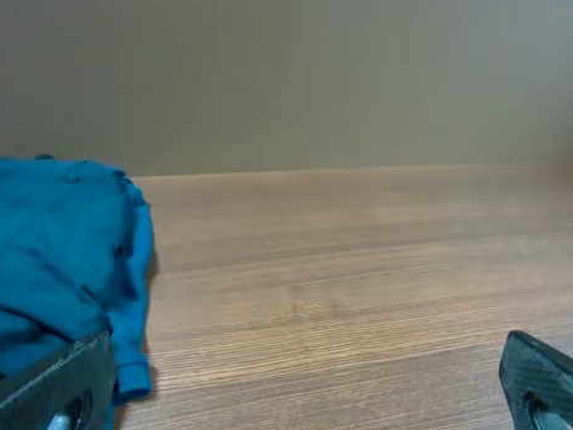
Query: With respect to the gripper, is the navy fabric seen at <35, 226> located on the left or on the right?
Result: left
Query: What is the depth gap between the gripper fingertips and the navy fabric seen at <35, 226>, along the approach direction only, in mm? Leave out the unit.
Result: 249
